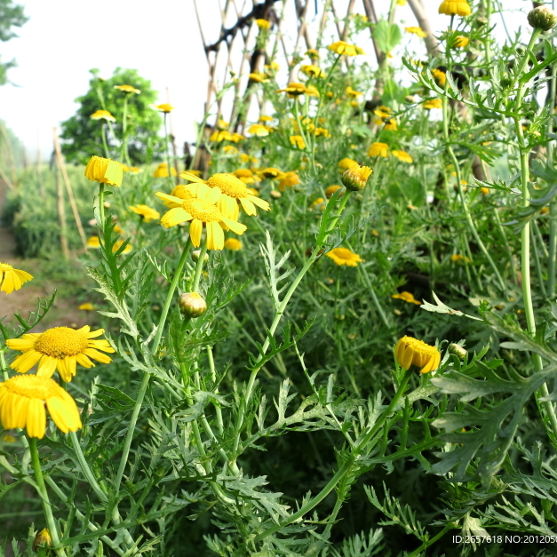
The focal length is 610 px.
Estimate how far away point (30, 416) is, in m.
0.263
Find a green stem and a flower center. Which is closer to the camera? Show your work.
Green stem: at (148, 375), depth ≈ 29.8 cm
Flower center: at (31, 386), depth ≈ 27.0 cm
Comparison: 27.0 < 29.8
Closer to the camera: flower center
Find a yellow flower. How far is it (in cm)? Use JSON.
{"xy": [30, 404], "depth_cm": 26.4}
